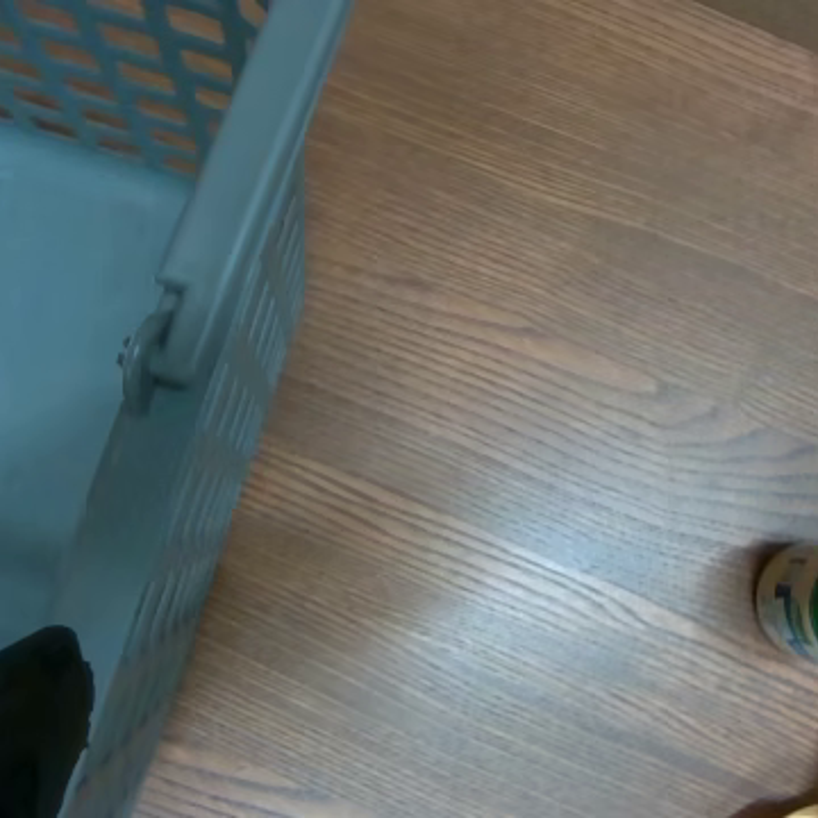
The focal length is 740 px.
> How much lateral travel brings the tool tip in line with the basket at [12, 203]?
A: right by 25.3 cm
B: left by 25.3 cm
B: left by 25.3 cm
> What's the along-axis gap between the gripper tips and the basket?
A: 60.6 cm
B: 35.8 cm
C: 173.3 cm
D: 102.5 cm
B: 35.8 cm
